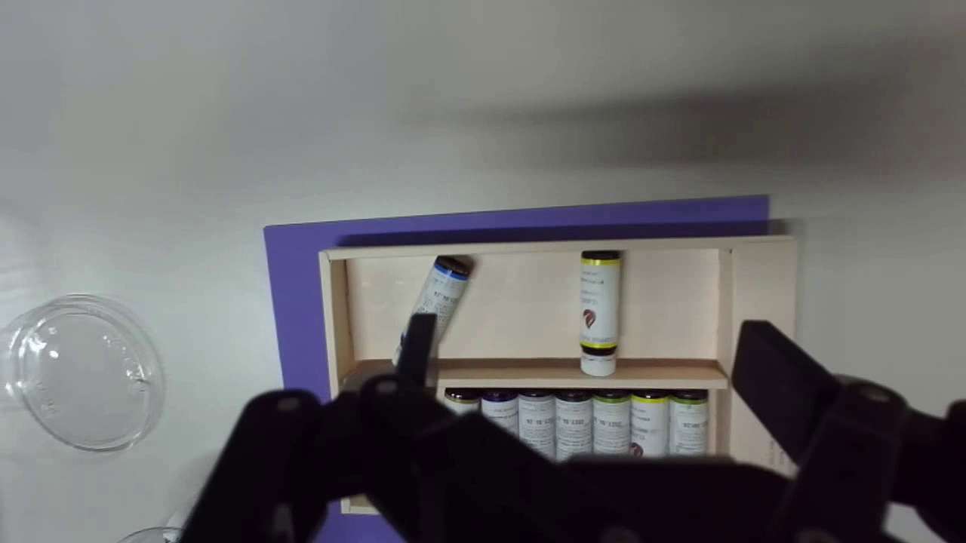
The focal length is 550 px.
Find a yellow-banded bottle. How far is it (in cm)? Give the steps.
Location: (601, 301)
Opposite edges: (601, 251), (601, 376)
Size in pixels = 376 - 251 = 125 px
Actual size: about 7.9 cm
Distance = focal length * actual size / size in pixels = 550 * 7.9 / 125 = 34.8 cm
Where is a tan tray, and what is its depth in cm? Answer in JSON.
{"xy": [761, 301], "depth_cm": 32.6}
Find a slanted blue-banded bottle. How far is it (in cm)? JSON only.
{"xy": [442, 292], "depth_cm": 34.4}
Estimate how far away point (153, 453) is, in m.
0.412
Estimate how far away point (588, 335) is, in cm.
34.4
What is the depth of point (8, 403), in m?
0.417
